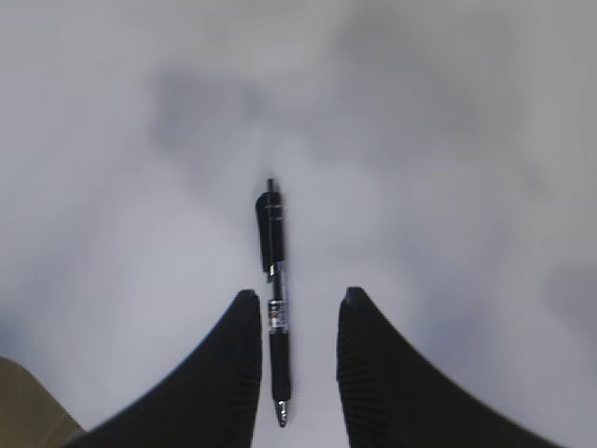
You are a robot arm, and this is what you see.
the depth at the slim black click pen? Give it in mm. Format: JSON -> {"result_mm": 272}
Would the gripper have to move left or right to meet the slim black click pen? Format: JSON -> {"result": "left"}
